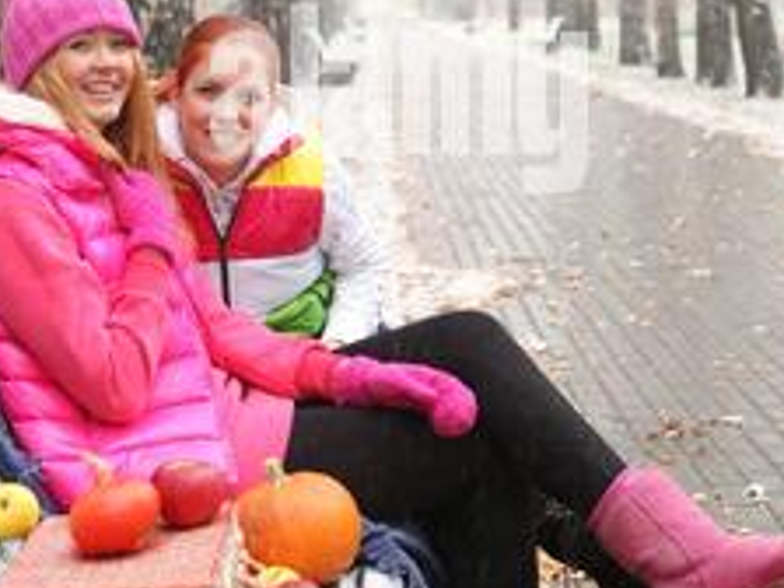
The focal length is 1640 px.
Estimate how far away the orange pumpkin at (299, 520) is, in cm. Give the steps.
Opposite edges: (238, 527), (362, 527)
Physical size ~ 23.6 cm
Size in pixels = 362 - 238 = 124 px
Distance from the camera = focal length * physical size / size in pixels = 1640 * 23.6 / 124 = 312.1 cm
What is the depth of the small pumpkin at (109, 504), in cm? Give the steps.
Opposite edges: (97, 460), (97, 560)
Physical size ~ 16.6 cm
Size in pixels = 560 - 460 = 100 px
Distance from the camera = focal length * physical size / size in pixels = 1640 * 16.6 / 100 = 272.2 cm
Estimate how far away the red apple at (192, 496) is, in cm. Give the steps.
Opposite edges: (155, 488), (233, 488)
Physical size ~ 13.7 cm
Size in pixels = 233 - 155 = 78 px
Distance from the camera = focal length * physical size / size in pixels = 1640 * 13.7 / 78 = 288.1 cm
